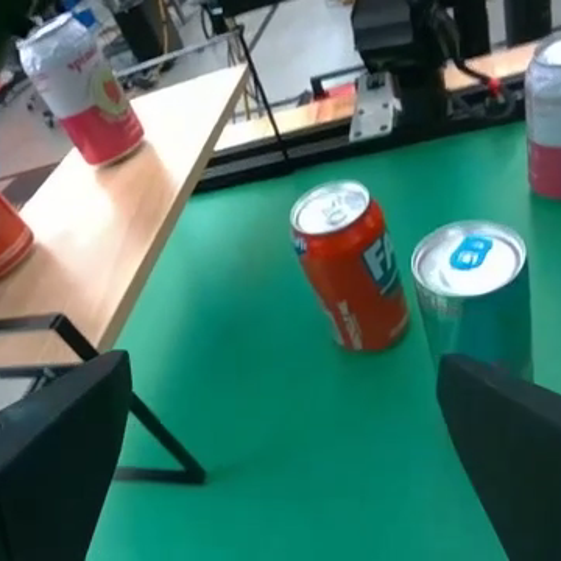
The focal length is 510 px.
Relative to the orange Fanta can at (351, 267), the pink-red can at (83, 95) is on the left in the image.
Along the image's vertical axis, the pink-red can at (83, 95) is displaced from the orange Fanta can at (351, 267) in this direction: up.
